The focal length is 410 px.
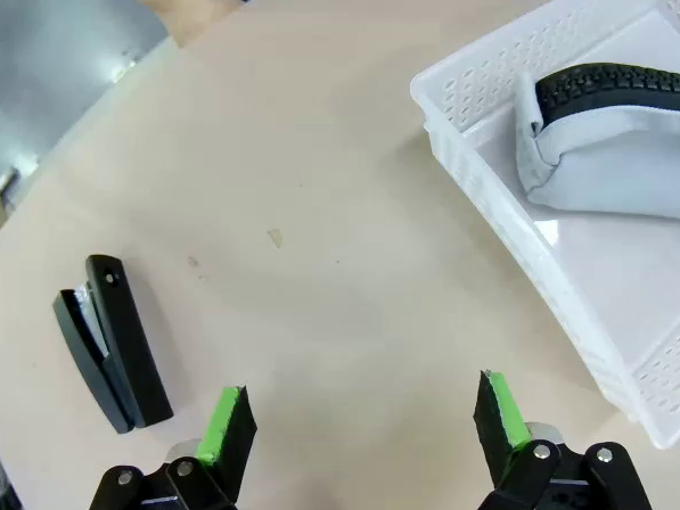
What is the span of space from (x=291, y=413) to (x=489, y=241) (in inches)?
6.31

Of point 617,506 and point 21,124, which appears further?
point 21,124

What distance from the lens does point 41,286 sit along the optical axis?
286 millimetres

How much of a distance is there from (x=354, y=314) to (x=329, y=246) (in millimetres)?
45

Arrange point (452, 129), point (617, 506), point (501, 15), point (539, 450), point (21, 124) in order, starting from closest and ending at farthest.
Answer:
point (617, 506)
point (539, 450)
point (452, 129)
point (501, 15)
point (21, 124)

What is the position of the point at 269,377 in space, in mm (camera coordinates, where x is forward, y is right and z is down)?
(244, -44, 76)

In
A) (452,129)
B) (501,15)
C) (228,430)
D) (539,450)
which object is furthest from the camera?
(501,15)

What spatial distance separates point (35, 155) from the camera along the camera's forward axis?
1464 mm

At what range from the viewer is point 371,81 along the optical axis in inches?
10.45

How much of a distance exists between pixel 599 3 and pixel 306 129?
0.219m

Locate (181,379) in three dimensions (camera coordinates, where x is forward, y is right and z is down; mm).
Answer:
(254, -107, 83)

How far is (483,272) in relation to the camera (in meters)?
0.234

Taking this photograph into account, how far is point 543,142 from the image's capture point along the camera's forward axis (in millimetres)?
176

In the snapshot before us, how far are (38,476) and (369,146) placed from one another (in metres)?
0.400

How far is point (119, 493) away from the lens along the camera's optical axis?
0.076 meters

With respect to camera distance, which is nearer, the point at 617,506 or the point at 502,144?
the point at 617,506

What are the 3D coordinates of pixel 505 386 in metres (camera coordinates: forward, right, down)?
(0.119, 0.053, 0.041)

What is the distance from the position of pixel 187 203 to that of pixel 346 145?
11.6 cm

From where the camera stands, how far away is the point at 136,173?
0.933 feet

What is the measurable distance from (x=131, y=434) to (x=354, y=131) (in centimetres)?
26.6

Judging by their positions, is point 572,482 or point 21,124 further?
point 21,124

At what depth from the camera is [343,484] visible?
0.744ft

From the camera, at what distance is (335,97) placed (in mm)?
267
